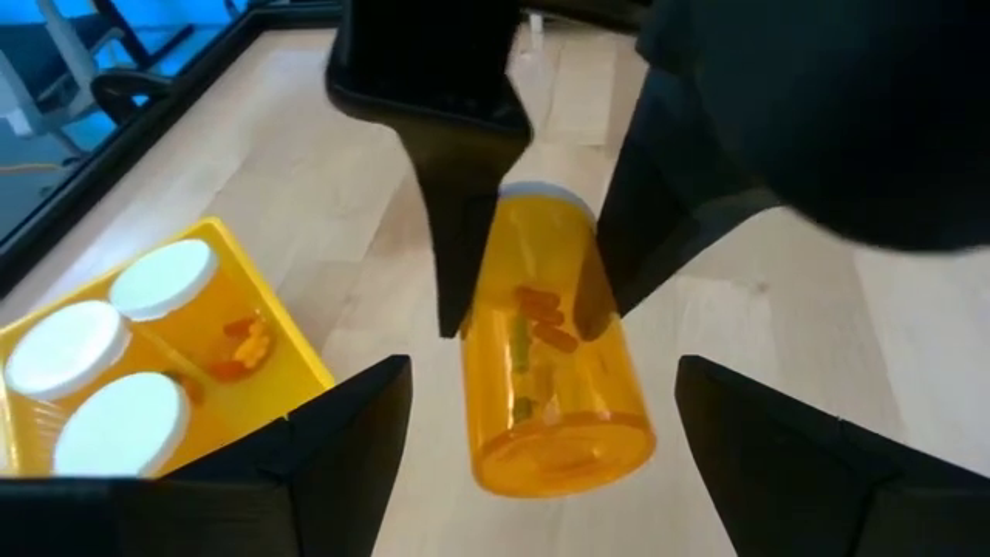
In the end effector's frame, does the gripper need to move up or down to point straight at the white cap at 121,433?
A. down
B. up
A.
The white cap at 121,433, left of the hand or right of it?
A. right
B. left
B.
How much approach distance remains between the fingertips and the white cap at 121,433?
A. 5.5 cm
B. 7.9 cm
A.
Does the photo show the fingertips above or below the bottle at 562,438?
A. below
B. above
B.
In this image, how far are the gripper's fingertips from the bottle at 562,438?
1.6 cm
